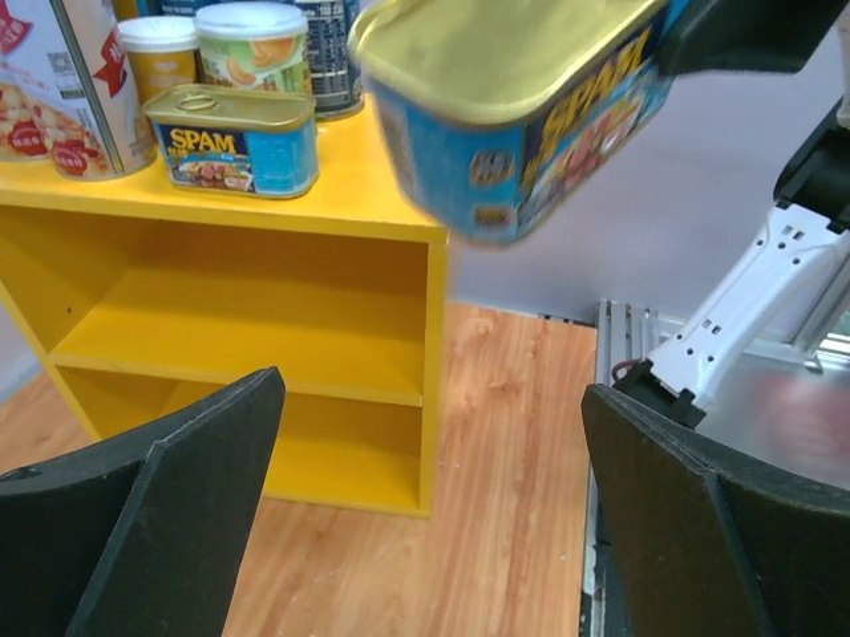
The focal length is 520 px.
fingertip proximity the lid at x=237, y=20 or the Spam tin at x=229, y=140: the Spam tin
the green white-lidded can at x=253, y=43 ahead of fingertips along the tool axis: 0.266 metres
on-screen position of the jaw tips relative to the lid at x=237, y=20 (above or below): below
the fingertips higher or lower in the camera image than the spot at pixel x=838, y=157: lower
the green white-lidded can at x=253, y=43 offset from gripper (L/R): 0.121 metres to the left
